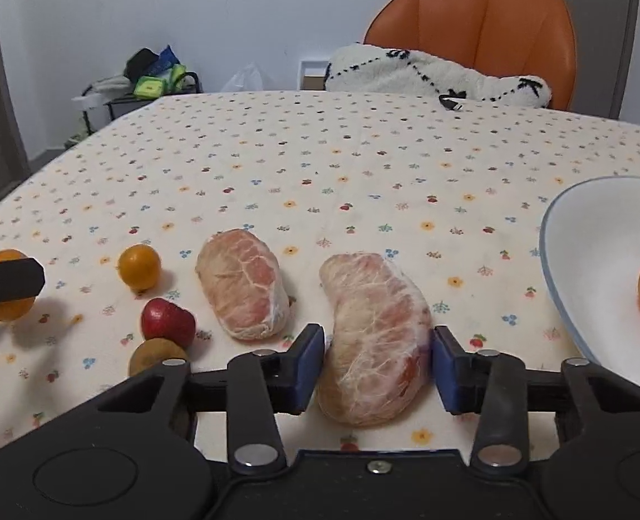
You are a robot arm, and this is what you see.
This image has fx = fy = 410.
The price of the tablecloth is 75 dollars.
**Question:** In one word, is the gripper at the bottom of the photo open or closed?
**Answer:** Open

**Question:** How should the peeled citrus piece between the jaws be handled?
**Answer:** Gently, to avoid crushing it

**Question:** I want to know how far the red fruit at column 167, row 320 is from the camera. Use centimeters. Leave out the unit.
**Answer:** 16.1

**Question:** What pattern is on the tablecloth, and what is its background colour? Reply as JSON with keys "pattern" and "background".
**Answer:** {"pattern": "small scattered flowers and fruit", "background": "cream"}

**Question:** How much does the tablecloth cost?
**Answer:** 75 dollars

